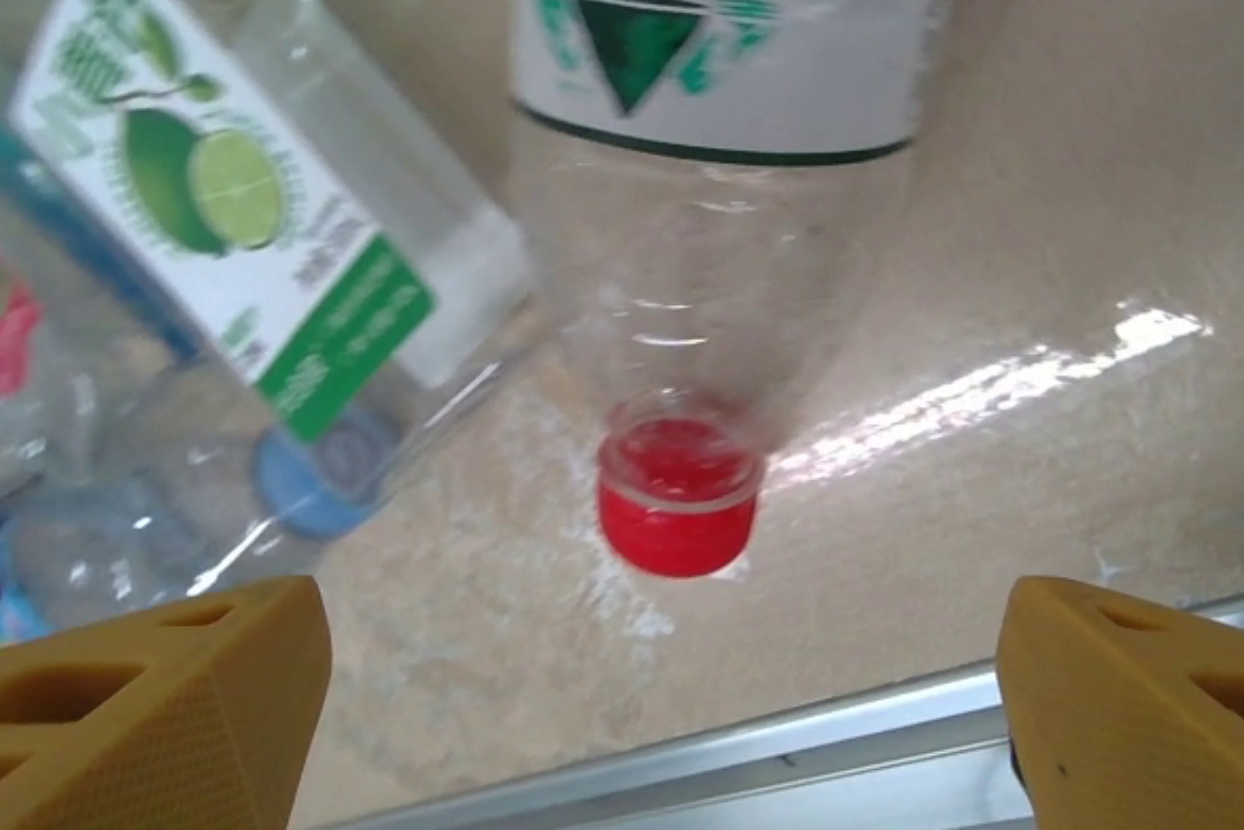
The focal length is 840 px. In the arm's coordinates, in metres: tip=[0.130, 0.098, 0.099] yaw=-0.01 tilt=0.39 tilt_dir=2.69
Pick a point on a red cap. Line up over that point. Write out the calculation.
Red cap: at (680, 502)
Spot straight below the gripper: (816, 359)
Gap right in the image ~ -0.016 m
Gap up in the image ~ -0.016 m
Image right, in the arm's axes = (cos(yaw), sin(yaw)) = (cos(-0.01), sin(-0.01)) = (1.000, -0.010)
Image up, in the arm's axes = (-sin(yaw), cos(yaw)) = (0.010, 1.000)
Move = gap right * image right + gap up * image up = -0.016 * (1.000, -0.010) + (-0.016) * (0.010, 1.000) = (-0.016, -0.016) m
New position = tip + move = (0.130, 0.098) + (-0.016, -0.016) = (0.114, 0.082) m
Length of the move = sqrt((-0.016)**2 + (-0.016)**2) = 0.023 m
Lined up to begin with (within 0.02 m)? 0.023 >= 0.02, so no
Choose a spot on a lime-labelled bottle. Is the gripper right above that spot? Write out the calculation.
Lime-labelled bottle: at (238, 238)
Spot straight below the gripper: (816, 359)
Gap right in the image ~ -0.104 m
Gap up in the image ~ 0.027 m
Image right, in the arm's axes = (cos(yaw), sin(yaw)) = (cos(-0.01), sin(-0.01)) = (1.000, -0.010)
Image up, in the arm's axes = (-sin(yaw), cos(yaw)) = (0.010, 1.000)
Move = gap right * image right + gap up * image up = -0.104 * (1.000, -0.010) + 0.027 * (0.010, 1.000) = (-0.104, 0.028) m
New position = tip + move = (0.130, 0.098) + (-0.104, 0.028) = (0.026, 0.126) m
Length of the move = sqrt((-0.104)**2 + 0.028**2) = 0.108 m
Lined up (within 0.02 m)? 0.108 >= 0.02, so no
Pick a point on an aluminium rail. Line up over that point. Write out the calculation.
Aluminium rail: at (833, 748)
Spot straight below the gripper: (816, 359)
Gap right in the image ~ 0.009 m
Gap up in the image ~ -0.098 m
Image right, in the arm's axes = (cos(yaw), sin(yaw)) = (cos(-0.01), sin(-0.01)) = (1.000, -0.010)
Image up, in the arm's axes = (-sin(yaw), cos(yaw)) = (0.010, 1.000)
Move = gap right * image right + gap up * image up = 0.009 * (1.000, -0.010) + (-0.098) * (0.010, 1.000) = (0.008, -0.098) m
New position = tip + move = (0.130, 0.098) + (0.008, -0.098) = (0.138, 0.000) m
Length of the move = sqrt(0.008**2 + (-0.098)**2) = 0.098 m
Lined up to begin with (within 0.02 m)? 0.098 >= 0.02, so no
